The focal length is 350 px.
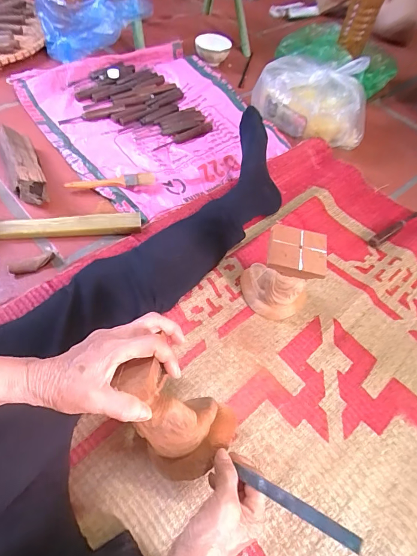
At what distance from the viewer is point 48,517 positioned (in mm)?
380

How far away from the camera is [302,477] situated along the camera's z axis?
0.474 m

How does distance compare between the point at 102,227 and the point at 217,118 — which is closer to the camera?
the point at 102,227

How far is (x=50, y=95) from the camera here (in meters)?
0.871

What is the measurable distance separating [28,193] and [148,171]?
239mm

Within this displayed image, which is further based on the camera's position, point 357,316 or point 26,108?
point 26,108

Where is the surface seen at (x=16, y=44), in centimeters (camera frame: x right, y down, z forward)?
(-52.2, -63.5, 95.1)

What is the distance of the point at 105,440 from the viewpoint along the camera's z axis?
0.474 meters

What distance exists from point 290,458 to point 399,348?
0.879 feet

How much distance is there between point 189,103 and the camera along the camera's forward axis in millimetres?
900

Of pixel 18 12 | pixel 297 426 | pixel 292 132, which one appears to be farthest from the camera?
pixel 18 12

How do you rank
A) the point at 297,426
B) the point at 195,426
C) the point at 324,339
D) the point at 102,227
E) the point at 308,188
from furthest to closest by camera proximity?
1. the point at 308,188
2. the point at 102,227
3. the point at 324,339
4. the point at 297,426
5. the point at 195,426

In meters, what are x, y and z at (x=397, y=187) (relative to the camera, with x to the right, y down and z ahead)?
(0.441, -0.212, 0.816)

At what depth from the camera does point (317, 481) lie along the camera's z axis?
0.472 meters

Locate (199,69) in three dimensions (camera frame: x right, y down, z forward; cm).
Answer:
(-2.3, -56.1, 93.9)

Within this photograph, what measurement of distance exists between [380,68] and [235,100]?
17.09 inches

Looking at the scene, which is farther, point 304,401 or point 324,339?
point 324,339

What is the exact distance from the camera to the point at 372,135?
92.3cm

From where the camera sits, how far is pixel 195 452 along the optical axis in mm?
408

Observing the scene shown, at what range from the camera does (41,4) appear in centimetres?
86.2

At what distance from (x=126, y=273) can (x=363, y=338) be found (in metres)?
0.408

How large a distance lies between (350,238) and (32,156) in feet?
2.181

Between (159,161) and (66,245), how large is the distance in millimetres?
280
